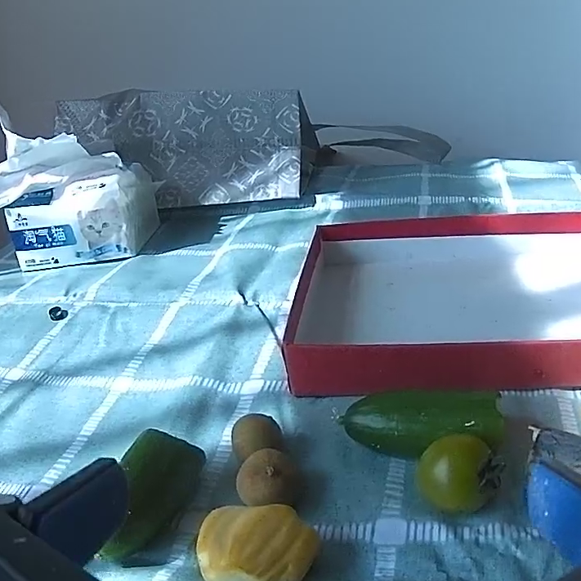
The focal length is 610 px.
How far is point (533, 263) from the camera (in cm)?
44.7
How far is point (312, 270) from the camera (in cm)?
43.3
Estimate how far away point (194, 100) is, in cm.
60.7
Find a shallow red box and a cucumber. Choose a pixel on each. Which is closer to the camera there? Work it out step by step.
Shallow red box: at (491, 300), depth ~ 40.9 cm
Cucumber: at (395, 422), depth ~ 27.8 cm
Depths: 27.8 < 40.9
Answer: cucumber
